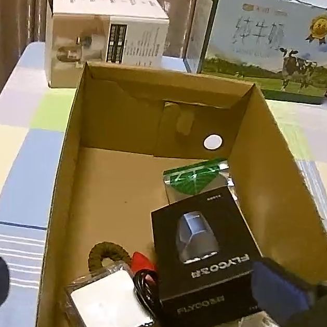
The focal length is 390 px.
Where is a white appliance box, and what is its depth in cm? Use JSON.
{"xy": [105, 38], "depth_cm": 57.0}
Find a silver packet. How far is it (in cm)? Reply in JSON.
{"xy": [108, 305], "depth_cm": 30.5}
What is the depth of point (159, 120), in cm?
48.3
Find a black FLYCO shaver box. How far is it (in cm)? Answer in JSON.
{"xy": [204, 259], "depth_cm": 27.9}
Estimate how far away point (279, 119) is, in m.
0.642
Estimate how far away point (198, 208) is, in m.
0.340
